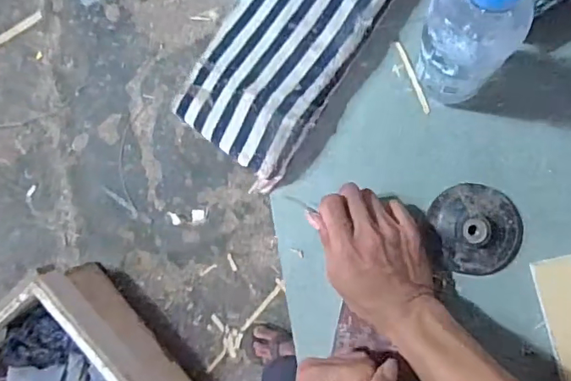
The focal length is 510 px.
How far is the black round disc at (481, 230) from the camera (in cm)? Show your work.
Endpoints: (427, 222), (523, 222)
True span ≈ 8.9 cm
Span in the image = 523 - 427 = 96 px
Distance = focal length * true span / span in the image = 510 * 8.9 / 96 = 47.3 cm
